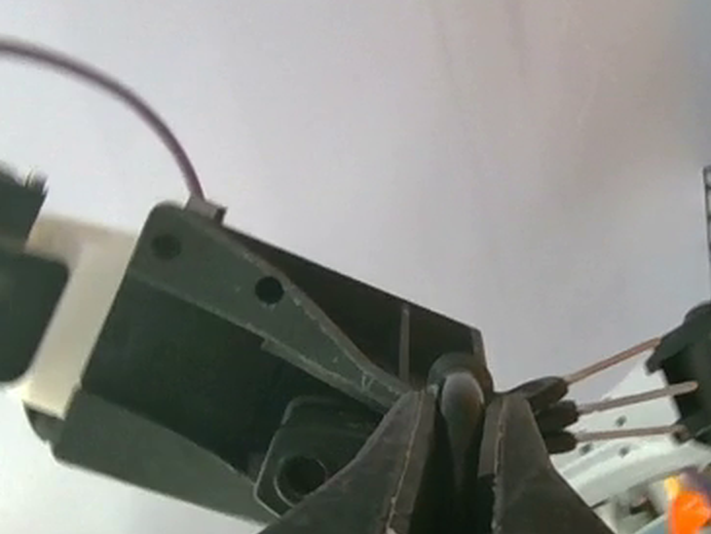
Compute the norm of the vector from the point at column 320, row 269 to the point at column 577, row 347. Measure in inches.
approx. 23.7 inches
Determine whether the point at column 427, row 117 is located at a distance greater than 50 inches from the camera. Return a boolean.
false
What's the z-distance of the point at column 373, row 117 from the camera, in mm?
approx. 732 millimetres
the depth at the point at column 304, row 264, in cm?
approx. 25.0 centimetres
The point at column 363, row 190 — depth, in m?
approx. 0.752 metres
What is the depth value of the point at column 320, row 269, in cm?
approx. 25.0 centimetres
